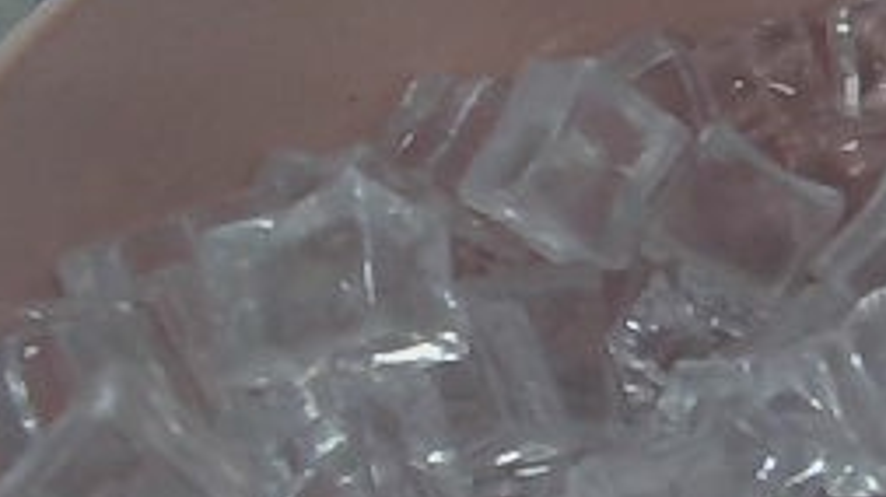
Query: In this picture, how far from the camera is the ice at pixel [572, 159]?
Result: Roughly 23.8 centimetres from the viewpoint.
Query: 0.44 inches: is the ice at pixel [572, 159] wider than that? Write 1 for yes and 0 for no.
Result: 1
